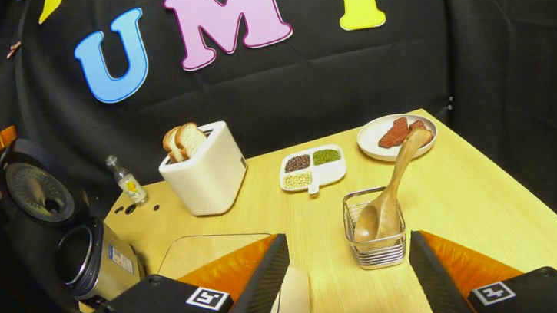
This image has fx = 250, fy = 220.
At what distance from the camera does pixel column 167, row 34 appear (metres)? Around 0.629 m.
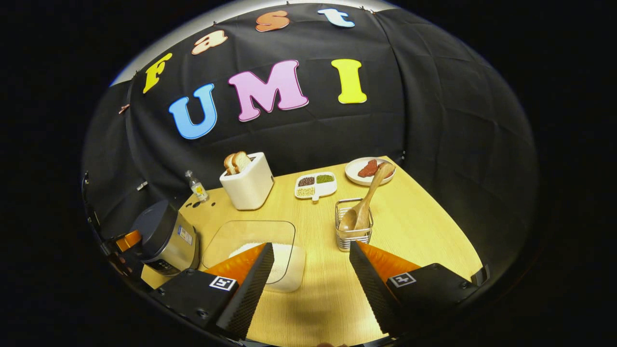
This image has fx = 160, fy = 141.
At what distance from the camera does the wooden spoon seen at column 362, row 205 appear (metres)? Around 0.305 m.
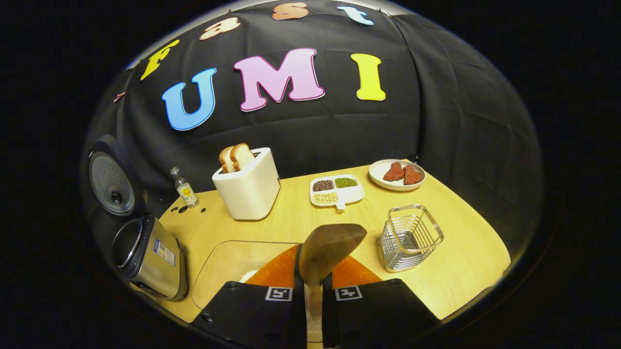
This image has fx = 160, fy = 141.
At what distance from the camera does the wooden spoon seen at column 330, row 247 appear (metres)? Around 0.069 m.
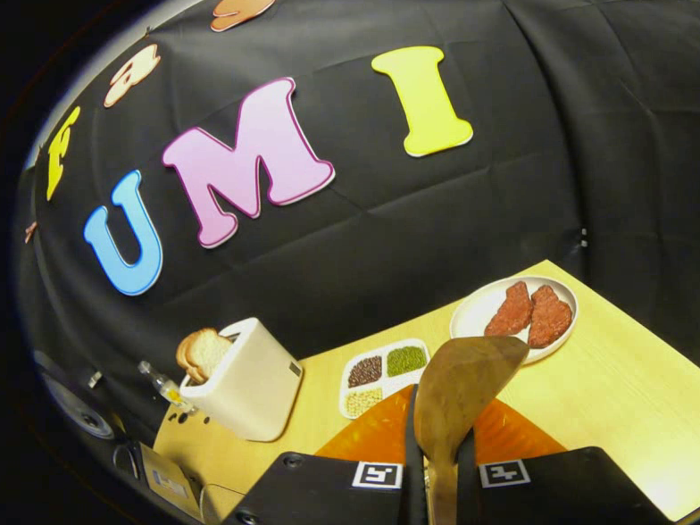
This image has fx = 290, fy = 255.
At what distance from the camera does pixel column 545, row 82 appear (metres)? Around 0.502 m.
